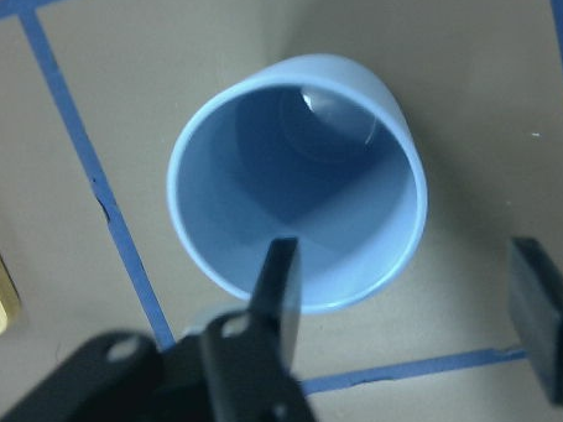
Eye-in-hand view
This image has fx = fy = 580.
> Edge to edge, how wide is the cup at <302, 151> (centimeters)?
7.7 cm
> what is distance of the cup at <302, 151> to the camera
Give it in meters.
0.279 m
